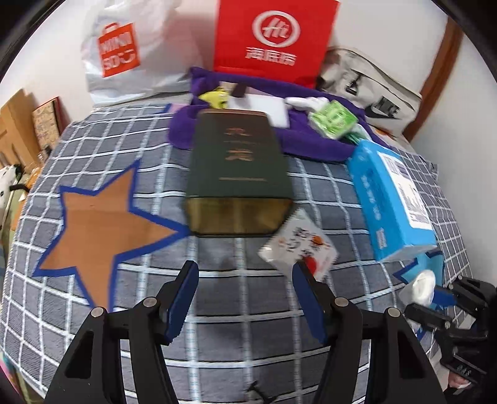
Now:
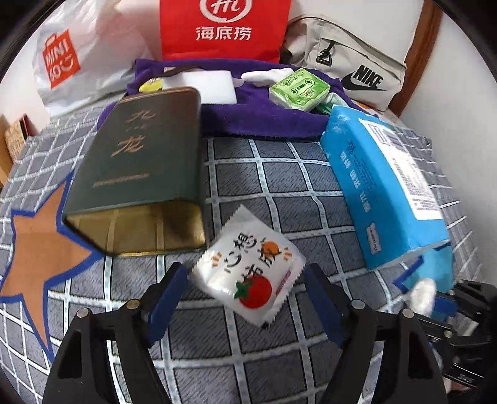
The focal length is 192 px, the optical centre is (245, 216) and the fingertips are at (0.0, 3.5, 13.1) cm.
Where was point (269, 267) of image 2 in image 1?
[316, 252]
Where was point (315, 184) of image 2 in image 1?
[342, 197]
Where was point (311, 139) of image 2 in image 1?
[340, 162]
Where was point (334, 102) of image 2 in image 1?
[359, 133]
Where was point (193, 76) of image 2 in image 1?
[256, 99]
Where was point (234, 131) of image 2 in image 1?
[287, 150]
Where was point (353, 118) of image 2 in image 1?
[374, 151]
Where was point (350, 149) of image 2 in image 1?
[369, 174]
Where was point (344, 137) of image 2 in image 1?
[366, 165]
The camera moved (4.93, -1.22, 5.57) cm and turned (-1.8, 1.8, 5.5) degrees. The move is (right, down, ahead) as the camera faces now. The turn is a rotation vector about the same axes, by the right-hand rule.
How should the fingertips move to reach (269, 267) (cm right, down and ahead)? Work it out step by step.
In image 1: (316, 252)
Lens distortion: too large to triangulate
Depth by eye ≈ 12.4 cm
Right of the camera = (x - centre x) * depth / focal length = (269 - 245) * 12.4 / 192 = 1.6 cm
Down from the camera = (y - centre y) * depth / focal length = (267 - 216) * 12.4 / 192 = 3.3 cm
Offset = (right, down, depth) - fingertips = (1.6, 3.3, 12.4) - (0.0, 3.5, 13.1) = (1.6, -0.2, -0.7) cm
If I closed now, would that point be between the fingertips? yes
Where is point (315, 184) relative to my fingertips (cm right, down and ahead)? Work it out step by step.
In image 1: (342, 197)
Lens distortion: too large to triangulate
Depth by eye ≈ 17.1 cm
Right of the camera ≈ 6.6 cm
Down from the camera ≈ -3.0 cm
Offset = (right, down, depth) - fingertips = (6.6, -3.0, 17.1) - (0.0, 3.5, 13.1) = (6.6, -6.5, 4.0) cm
If I closed now, would that point be between the fingertips? no
